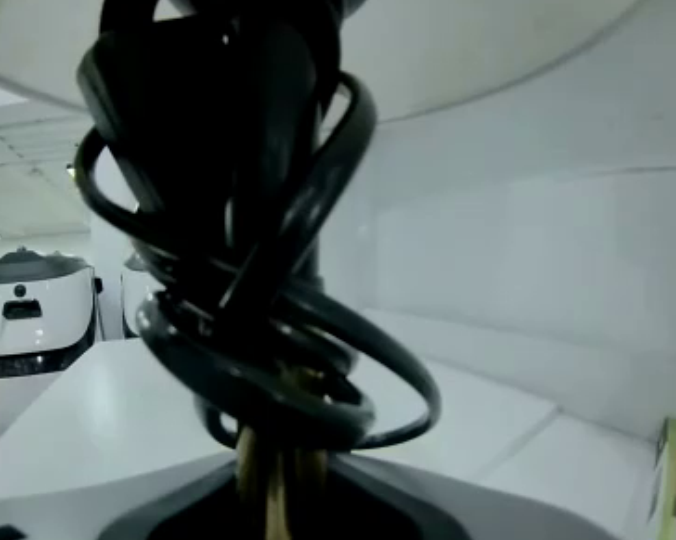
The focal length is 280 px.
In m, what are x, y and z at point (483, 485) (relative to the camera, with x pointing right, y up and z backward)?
(0.114, -0.150, -0.163)

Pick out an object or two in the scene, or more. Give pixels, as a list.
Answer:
- black cord [240, 214]

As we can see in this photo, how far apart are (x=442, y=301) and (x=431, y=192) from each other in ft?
0.591

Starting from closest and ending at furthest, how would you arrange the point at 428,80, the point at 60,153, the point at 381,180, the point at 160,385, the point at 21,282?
the point at 160,385, the point at 428,80, the point at 381,180, the point at 21,282, the point at 60,153

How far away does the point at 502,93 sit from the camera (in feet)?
1.158

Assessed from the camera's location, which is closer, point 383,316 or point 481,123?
point 481,123

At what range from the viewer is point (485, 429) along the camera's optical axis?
0.233 meters

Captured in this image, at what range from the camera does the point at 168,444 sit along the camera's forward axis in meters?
0.189

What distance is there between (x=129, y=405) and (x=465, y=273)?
1.624 feet

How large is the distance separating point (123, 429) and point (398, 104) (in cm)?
66.0

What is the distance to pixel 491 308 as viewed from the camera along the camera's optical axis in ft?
1.253

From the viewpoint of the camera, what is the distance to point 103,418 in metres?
0.209

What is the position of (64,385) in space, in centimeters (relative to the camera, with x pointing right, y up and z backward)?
(-39.4, -15.8, -26.3)

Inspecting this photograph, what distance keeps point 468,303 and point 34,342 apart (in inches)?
54.52

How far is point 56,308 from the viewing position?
2.454 feet

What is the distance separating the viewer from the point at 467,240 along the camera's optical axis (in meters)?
0.418

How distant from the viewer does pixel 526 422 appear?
0.240 meters

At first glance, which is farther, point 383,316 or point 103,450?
point 383,316
